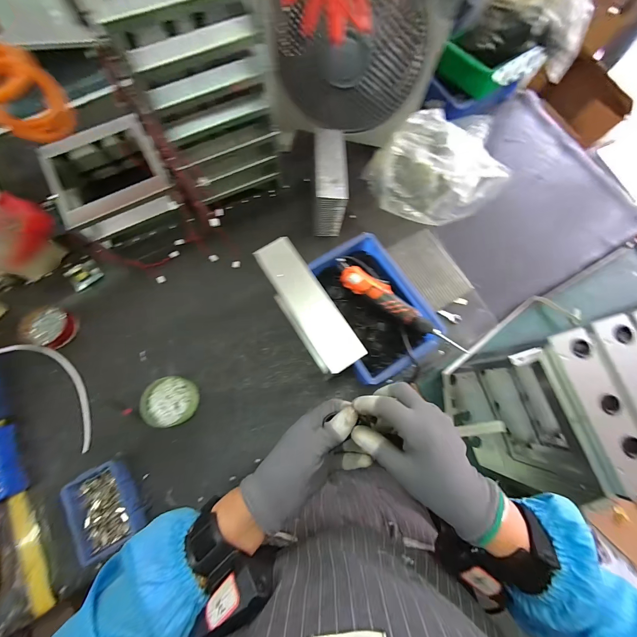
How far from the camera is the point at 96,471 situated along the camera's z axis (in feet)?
1.74

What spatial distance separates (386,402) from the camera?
282 millimetres

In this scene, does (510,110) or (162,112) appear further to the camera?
(510,110)

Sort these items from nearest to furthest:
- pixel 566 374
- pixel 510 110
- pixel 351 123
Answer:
pixel 566 374
pixel 351 123
pixel 510 110

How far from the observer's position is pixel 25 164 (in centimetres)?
72.9

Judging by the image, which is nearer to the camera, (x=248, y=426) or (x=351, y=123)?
(x=248, y=426)

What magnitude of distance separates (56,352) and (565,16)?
141.2cm

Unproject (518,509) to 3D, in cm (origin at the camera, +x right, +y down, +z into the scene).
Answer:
(19.8, 18.9, 27.3)

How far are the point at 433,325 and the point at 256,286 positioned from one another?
1.380ft

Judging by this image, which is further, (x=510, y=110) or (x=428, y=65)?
(x=510, y=110)

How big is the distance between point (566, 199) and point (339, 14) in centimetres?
92.0

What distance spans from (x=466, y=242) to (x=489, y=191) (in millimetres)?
187

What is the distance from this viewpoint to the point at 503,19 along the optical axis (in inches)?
25.92

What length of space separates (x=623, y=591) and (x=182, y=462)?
65.5cm

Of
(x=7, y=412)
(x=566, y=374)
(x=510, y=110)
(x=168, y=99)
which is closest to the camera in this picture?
(x=566, y=374)

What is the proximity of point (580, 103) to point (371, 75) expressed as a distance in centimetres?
133.9

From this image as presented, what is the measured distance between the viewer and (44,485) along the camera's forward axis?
1.769 feet

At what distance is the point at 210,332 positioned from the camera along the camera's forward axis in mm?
636

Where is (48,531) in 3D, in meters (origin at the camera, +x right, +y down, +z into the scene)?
(-0.520, 0.410, 0.532)

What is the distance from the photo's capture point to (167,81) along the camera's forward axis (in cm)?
44.8

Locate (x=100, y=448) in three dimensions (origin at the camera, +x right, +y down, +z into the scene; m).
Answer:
(-0.459, 0.273, 0.582)

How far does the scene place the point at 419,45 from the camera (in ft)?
1.81

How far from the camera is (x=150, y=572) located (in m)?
0.24
